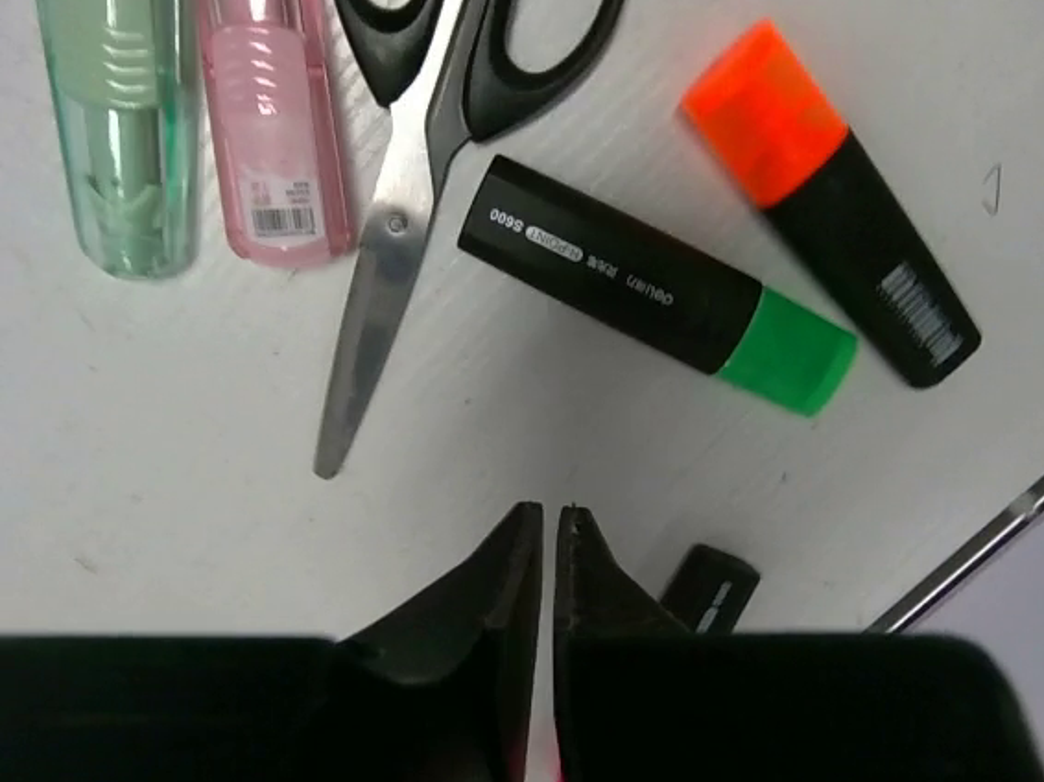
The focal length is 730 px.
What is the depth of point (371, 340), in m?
0.185
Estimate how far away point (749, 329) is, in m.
0.182
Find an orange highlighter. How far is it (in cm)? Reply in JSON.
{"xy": [840, 203], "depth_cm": 17.4}
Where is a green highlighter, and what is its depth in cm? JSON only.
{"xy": [655, 296], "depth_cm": 17.7}
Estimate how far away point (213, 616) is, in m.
0.212
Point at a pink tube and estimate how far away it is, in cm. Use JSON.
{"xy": [273, 120], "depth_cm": 15.4}
